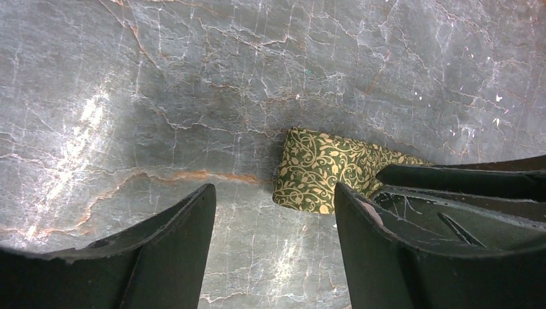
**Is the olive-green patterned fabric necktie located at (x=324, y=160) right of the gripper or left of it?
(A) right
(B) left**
A

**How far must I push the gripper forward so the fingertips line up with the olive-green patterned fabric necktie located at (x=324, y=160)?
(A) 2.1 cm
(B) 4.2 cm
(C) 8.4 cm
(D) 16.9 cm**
A

